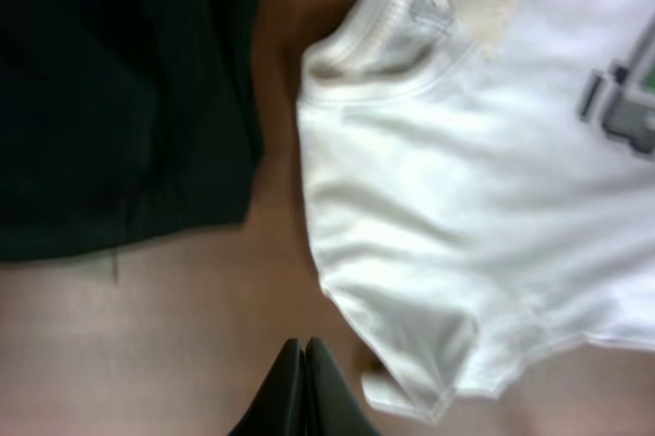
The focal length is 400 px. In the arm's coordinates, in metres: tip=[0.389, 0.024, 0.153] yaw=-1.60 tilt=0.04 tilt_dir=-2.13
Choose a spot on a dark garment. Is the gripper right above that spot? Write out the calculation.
Dark garment: at (91, 138)
Going straight down, the gripper lands at: (298, 151)
Gap right in the picture ≈ -0.076 m
Gap up in the picture ≈ 0.034 m
Picture right, in the arm's axes = (cos(yaw), sin(yaw)) = (cos(-1.60), sin(-1.60)) = (-0.029, -1.000)
Picture up, in the arm's axes = (-sin(yaw), cos(yaw)) = (1.000, -0.029)
Move = gap right × picture right + gap up × picture up = -0.076 × (-0.029, -1.000) + 0.034 × (1.000, -0.029) = (0.036, 0.075) m
Target = tip + move = (0.389, 0.024) + (0.036, 0.075) = (0.425, 0.099) m
Length of the move = √(0.036² + 0.075²) = 0.083 m
Lined up (within 0.02 m)? 0.083 ≥ 0.02, so no
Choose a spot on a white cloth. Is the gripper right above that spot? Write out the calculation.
White cloth: at (503, 234)
Going straight down, the gripper lands at: (298, 151)
Gap right in the picture ≈ 0.144 m
Gap up in the picture ≈ -0.062 m
Picture right, in the arm's axes = (cos(yaw), sin(yaw)) = (cos(-1.60), sin(-1.60)) = (-0.029, -1.000)
Picture up, in the arm's axes = (-sin(yaw), cos(yaw)) = (1.000, -0.029)
Move = gap right × picture right + gap up × picture up = 0.144 × (-0.029, -1.000) + (-0.062) × (1.000, -0.029) = (-0.066, -0.142) m
Target = tip + move = (0.389, 0.024) + (-0.066, -0.142) = (0.323, -0.118) m
Length of the move = √((-0.066)² + (-0.142)²) = 0.157 m
Lined up (within 0.02 m)? 0.157 ≥ 0.02, so no
